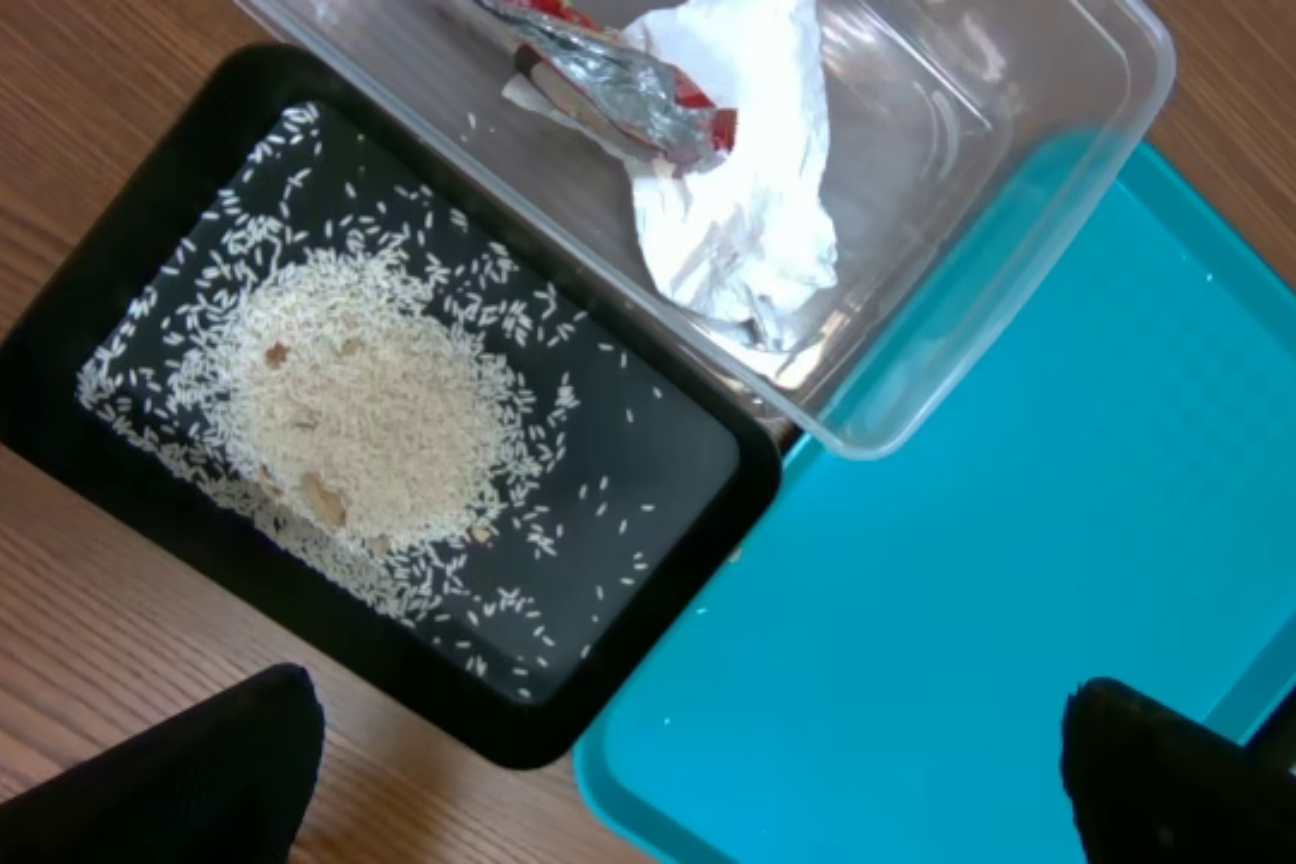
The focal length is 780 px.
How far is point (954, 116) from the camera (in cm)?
35.5
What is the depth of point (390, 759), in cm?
37.0
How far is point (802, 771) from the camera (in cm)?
39.7
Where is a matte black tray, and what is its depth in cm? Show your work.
Pixel: (270, 80)
Endpoints: (109, 210), (654, 639)
Size in pixels = sqrt((654 - 109)**2 + (639 - 210)**2) = 694 px
True size ~ 29.5 cm
Depth = focal length * true size / size in pixels = 780 * 29.5 / 694 = 33.2 cm
